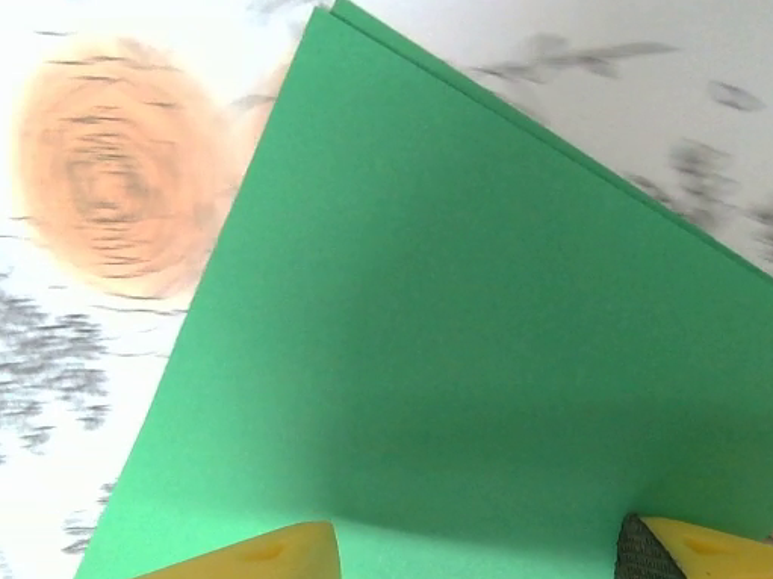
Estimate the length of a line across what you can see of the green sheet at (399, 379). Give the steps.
Physical size ≈ 9.6 cm
Edges: (197, 294), (765, 533)
Size in pixels = √((765 − 197)² + (533 − 294)²) = 616 px
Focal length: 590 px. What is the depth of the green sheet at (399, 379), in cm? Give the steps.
Distance = focal length × physical size ÷ size in pixels = 590 × 9.6 ÷ 616 = 9.2 cm
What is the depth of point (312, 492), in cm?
10.1
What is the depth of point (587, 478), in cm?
9.1
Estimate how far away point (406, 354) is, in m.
0.091
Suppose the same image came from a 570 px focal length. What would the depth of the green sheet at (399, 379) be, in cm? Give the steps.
Distance = focal length × physical size ÷ size in pixels = 570 × 9.6 ÷ 616 = 8.9 cm
